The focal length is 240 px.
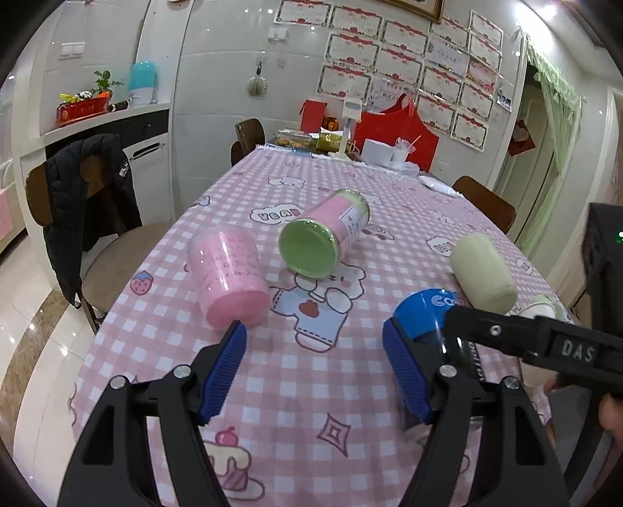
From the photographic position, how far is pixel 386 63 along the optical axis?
3.027 feet

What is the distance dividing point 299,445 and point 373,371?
0.09 metres

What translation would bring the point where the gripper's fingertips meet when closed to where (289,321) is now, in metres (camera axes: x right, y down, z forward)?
(-0.021, 0.019, 0.079)

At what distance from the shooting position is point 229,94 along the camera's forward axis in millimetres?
1028

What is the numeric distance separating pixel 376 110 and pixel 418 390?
1.38 metres

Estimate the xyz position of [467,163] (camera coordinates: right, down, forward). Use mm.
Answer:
(1002, -632, 1239)

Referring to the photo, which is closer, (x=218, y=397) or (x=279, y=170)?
(x=218, y=397)

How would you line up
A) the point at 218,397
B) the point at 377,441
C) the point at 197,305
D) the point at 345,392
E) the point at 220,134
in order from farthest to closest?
the point at 220,134 → the point at 197,305 → the point at 345,392 → the point at 377,441 → the point at 218,397

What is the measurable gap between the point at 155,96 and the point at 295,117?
0.87m

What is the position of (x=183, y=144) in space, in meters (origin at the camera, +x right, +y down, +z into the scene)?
(-0.787, -0.701, 1.174)

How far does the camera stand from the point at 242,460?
0.350 ft

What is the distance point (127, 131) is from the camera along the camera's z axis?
74.4cm

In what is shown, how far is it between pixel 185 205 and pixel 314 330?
1542 mm

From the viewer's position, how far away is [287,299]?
0.23 meters

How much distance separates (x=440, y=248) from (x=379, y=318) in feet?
0.80

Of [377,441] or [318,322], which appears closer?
[377,441]

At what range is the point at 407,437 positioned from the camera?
134 millimetres

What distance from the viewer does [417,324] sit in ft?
0.54

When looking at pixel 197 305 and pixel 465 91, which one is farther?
pixel 465 91

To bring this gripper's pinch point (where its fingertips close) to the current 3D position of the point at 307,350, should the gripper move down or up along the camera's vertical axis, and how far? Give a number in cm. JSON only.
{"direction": "down", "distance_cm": 3.8}

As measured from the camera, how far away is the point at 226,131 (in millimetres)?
1153

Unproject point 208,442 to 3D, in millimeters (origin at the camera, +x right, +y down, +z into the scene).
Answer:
(-67, 116, 110)

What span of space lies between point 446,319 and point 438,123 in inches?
57.15

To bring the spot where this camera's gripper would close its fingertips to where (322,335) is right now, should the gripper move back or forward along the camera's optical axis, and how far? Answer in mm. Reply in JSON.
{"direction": "forward", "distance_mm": 74}

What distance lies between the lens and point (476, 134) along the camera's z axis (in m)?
1.11

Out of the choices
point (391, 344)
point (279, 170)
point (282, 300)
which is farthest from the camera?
point (279, 170)

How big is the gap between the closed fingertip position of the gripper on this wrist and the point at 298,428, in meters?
0.08
